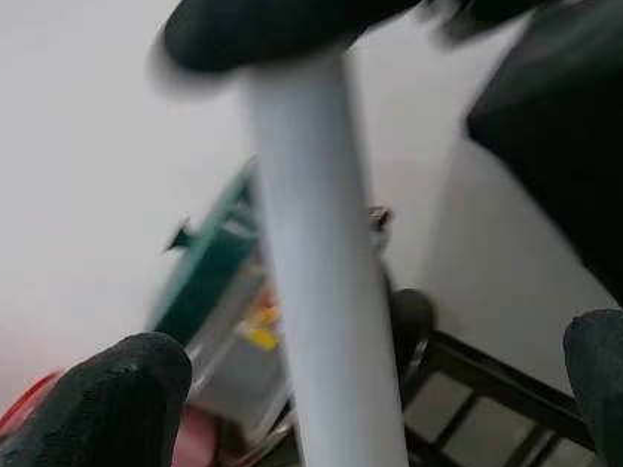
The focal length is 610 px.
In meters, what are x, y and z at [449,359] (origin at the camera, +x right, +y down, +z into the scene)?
(0.190, 0.173, 0.818)

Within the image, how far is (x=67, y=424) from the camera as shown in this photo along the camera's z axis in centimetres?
7.1

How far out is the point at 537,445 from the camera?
2.728 ft

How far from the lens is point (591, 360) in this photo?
93 mm

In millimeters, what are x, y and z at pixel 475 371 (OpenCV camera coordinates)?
(226, 190, 819)

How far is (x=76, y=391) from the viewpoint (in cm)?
7.7

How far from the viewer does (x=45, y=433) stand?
0.069 metres

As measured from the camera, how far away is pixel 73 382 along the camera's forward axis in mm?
80

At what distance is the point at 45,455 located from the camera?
0.066 metres

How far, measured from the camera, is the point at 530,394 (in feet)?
2.661

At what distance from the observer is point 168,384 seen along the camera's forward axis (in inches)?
3.76

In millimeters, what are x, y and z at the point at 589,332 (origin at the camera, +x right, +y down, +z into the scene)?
(46, 16, 97)

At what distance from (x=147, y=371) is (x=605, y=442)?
2.67 inches
